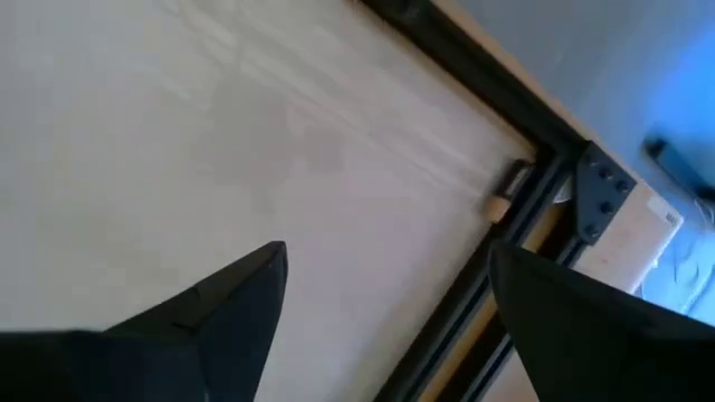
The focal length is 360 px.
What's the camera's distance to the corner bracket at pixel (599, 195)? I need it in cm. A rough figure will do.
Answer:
The camera is 28 centimeters from the corner bracket at pixel (599, 195).
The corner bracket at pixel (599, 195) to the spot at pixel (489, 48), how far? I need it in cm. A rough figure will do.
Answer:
~15 centimeters
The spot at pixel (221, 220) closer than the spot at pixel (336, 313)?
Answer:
Yes
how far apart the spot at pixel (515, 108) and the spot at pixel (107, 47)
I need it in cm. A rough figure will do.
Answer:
25 centimeters
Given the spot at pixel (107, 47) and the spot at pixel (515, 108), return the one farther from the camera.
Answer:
That's the spot at pixel (515, 108).
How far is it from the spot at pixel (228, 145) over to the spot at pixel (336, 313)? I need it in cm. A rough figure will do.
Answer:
About 14 centimeters apart.
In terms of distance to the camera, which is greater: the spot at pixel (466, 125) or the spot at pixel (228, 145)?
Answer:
The spot at pixel (466, 125) is further.
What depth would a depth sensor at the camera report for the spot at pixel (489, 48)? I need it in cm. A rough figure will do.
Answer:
23 centimeters, roughly.
